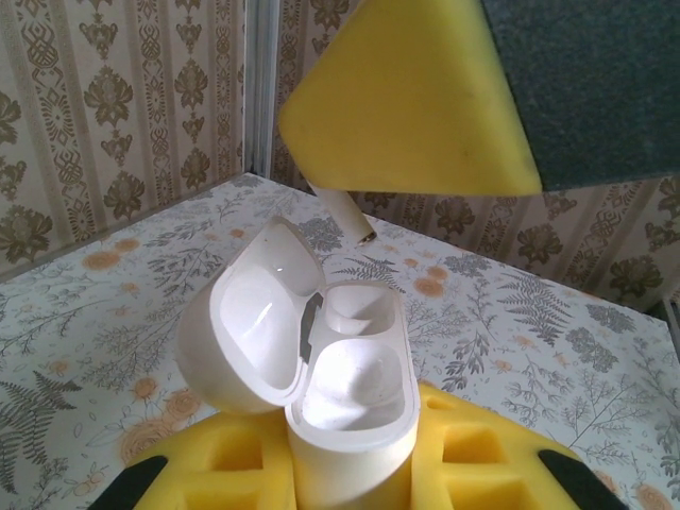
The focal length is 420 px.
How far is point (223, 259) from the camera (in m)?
0.53
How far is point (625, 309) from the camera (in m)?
0.57
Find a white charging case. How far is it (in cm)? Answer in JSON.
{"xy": [260, 350], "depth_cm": 6.4}
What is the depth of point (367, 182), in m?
0.07
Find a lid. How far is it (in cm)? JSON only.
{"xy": [244, 328], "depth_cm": 6.4}
